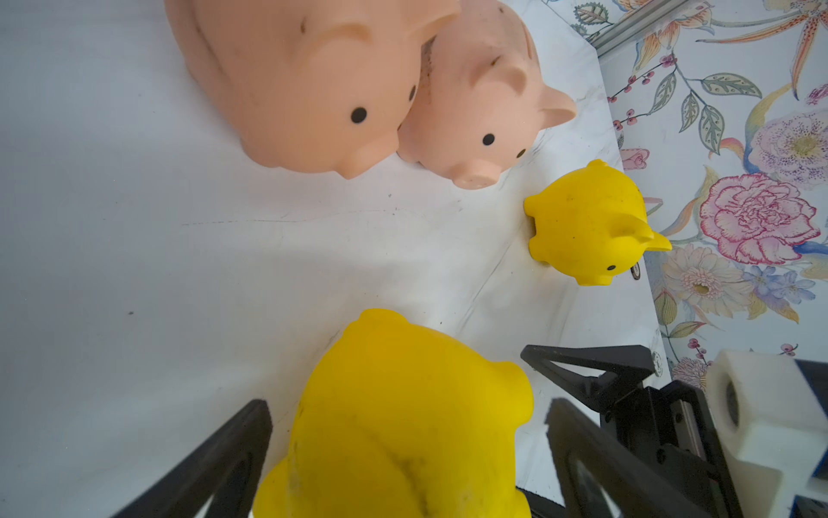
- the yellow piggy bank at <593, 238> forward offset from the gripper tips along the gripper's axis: 186 mm
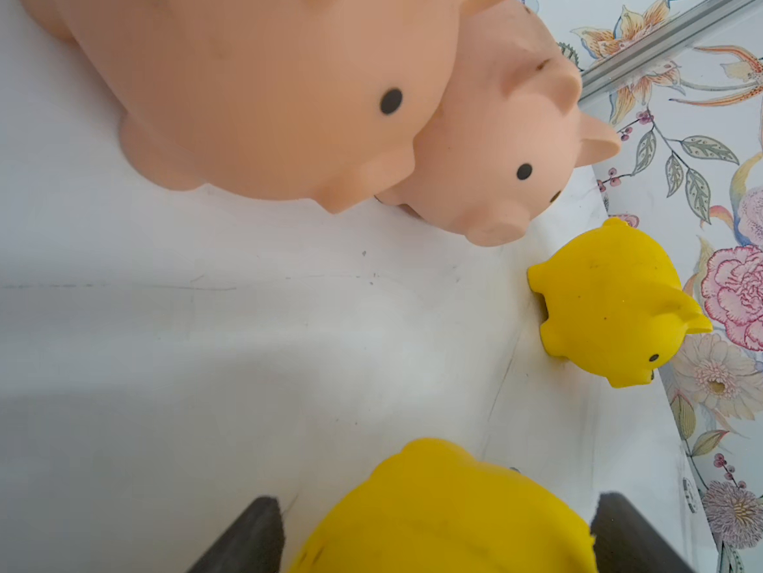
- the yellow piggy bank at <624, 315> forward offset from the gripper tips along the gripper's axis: 196 mm
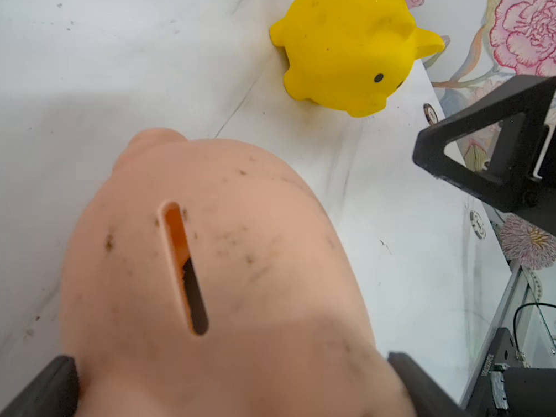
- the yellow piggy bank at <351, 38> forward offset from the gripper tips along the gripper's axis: 223 mm
